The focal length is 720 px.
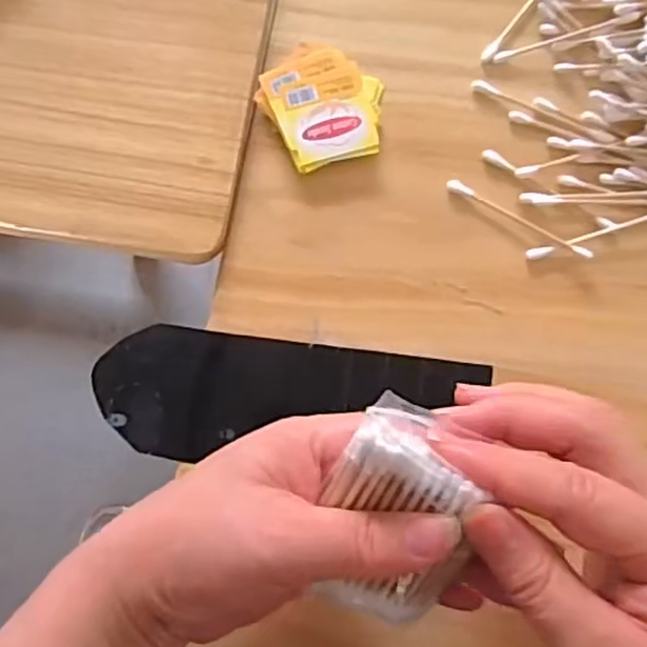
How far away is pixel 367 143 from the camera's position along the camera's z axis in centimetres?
34.7

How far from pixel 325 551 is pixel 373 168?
7.43 inches

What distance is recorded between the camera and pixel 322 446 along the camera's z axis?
260 millimetres

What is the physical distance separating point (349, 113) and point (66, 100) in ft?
0.460

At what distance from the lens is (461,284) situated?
34.8 centimetres

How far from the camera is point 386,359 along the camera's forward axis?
0.342m

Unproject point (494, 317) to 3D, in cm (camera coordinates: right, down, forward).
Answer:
(7.8, -0.5, 34.9)

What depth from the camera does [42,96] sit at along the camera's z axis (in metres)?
0.340

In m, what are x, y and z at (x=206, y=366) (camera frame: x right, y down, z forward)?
(-0.055, 0.018, 0.334)

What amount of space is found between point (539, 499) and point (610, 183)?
0.187m

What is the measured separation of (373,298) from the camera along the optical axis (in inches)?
13.50

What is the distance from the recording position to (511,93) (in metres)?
0.363

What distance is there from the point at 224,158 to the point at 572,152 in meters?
0.169

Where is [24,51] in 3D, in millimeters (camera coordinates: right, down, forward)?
(-153, -140, 345)

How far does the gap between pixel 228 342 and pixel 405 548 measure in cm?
13.3

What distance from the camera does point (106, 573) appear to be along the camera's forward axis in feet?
0.818

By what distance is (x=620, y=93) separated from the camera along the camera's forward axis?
0.366m
